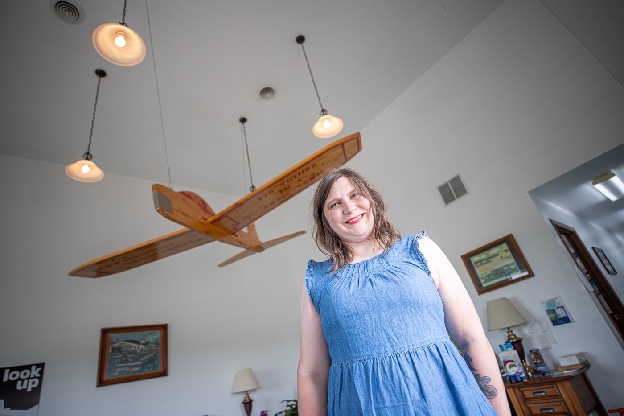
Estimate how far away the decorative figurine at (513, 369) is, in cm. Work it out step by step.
Endpoints: (513, 360), (513, 382)
Real span ~ 20.5 cm
Span in the image = 382 - 360 = 22 px
Focal length ~ 340 px
Depth = focal length * real span / span in the image = 340 * 20.5 / 22 = 316.8 cm
